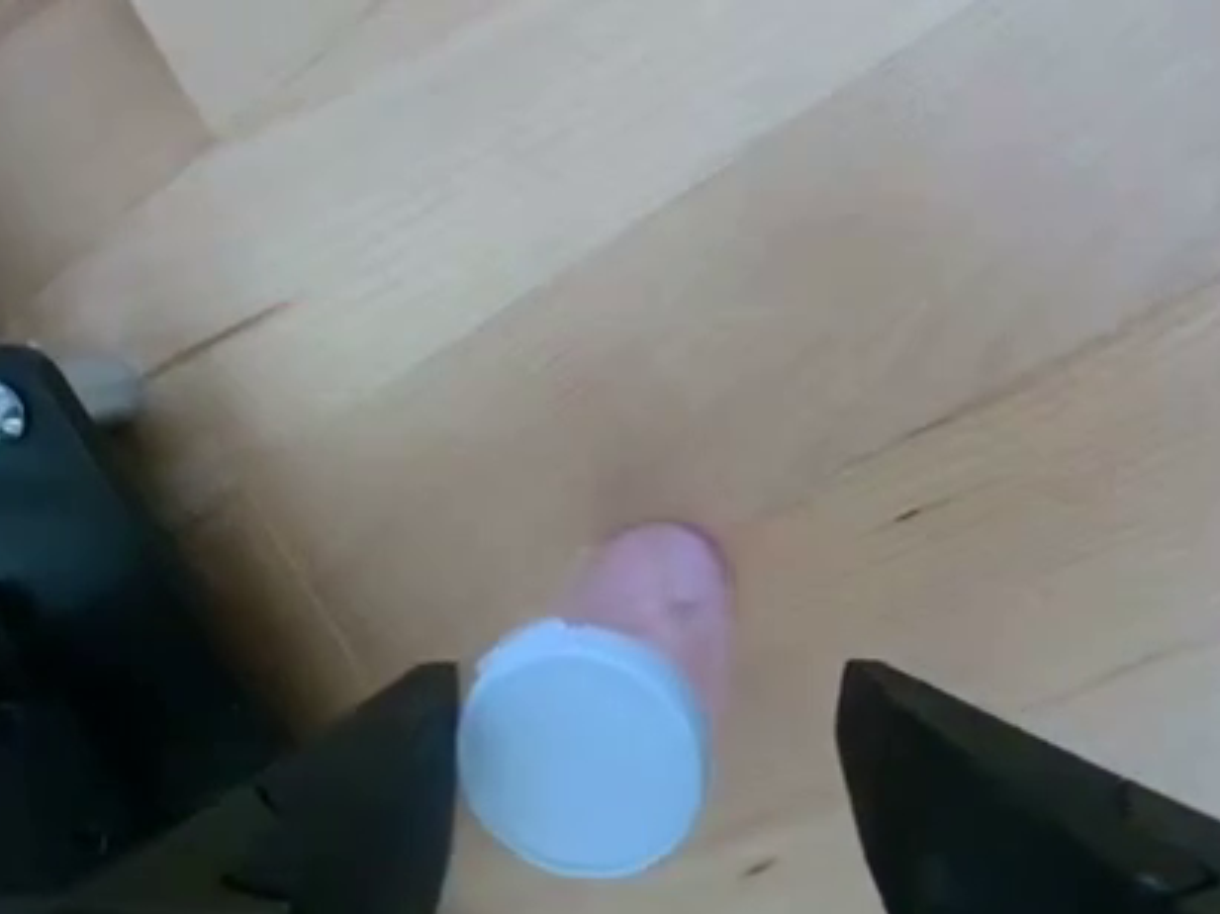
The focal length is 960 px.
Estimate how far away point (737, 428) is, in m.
0.15
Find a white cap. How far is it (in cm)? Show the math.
Pixel: (583, 722)
Endpoints: (460, 731), (709, 772)
Size in pixels = √((709 − 460)² + (772 − 731)²) = 252 px
Actual size ≈ 2.4 cm
Depth = focal length × actual size ÷ size in pixels = 960 × 2.4 ÷ 252 = 9.1 cm
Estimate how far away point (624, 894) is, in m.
0.17
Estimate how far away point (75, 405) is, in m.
0.15
